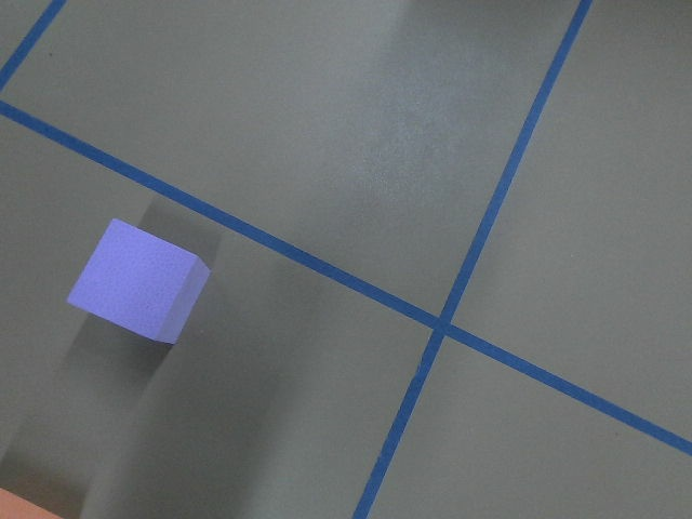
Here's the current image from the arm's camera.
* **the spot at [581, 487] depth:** 15.3 in
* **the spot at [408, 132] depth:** 16.7 in
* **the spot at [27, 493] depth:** 13.5 in
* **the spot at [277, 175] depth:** 16.0 in
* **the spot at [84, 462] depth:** 13.8 in
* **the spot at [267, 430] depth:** 14.5 in
